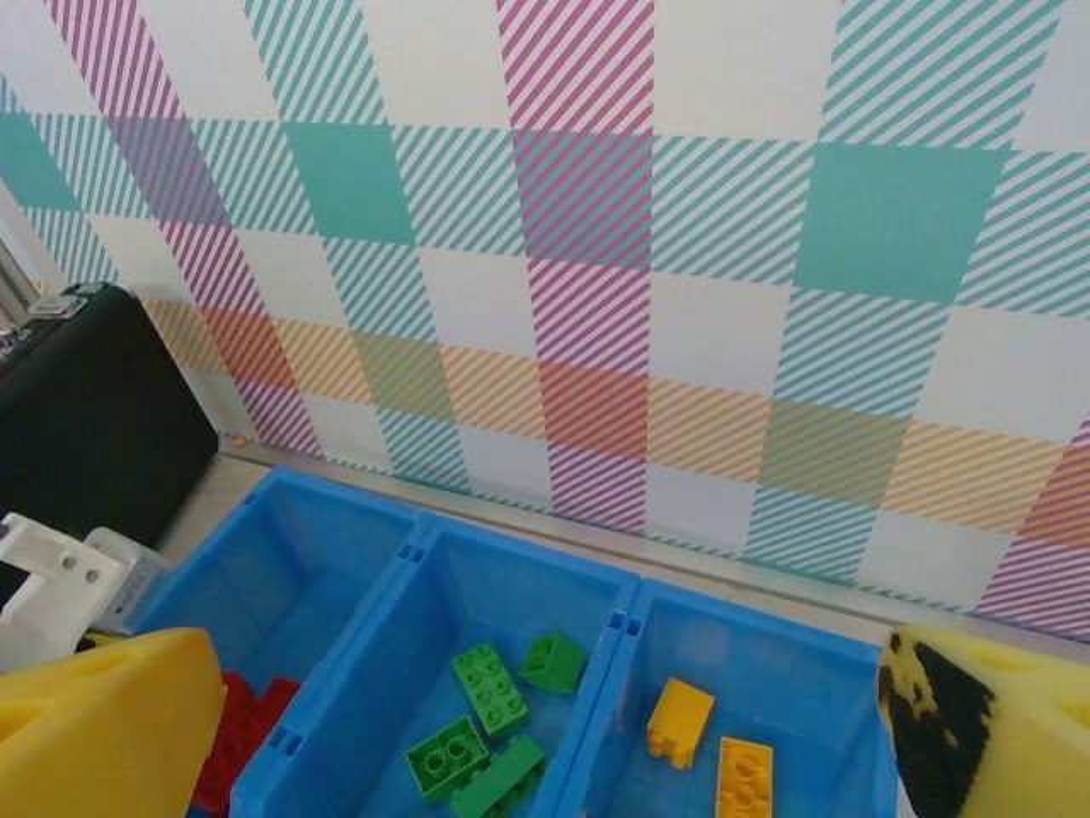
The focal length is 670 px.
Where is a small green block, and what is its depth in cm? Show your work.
Location: (486, 680)
Edge pixels: (471, 701), (512, 680)
Span in the image = √((512 - 471)² + (701 - 680)²) = 46 px
True span ≈ 3.2 cm
Distance = focal length · true span / span in the image = 670 · 3.2 / 46 = 46.6 cm
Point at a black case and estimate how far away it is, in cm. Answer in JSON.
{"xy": [108, 438], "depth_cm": 55.6}
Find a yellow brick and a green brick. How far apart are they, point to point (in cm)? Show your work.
Yellow brick: at (678, 720), depth ≈ 43.7 cm
Green brick: at (554, 665), depth ≈ 47.9 cm
Gap across the image ≈ 8.3 cm
Depth gap = 47.9 - 43.7 = 4.2 cm
Distance = √(gap across the image² + depth gap²) = √(8.3² + 4.2²) = 9.3 cm
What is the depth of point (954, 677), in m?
0.077
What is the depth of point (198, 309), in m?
0.638
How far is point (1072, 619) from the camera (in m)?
0.490
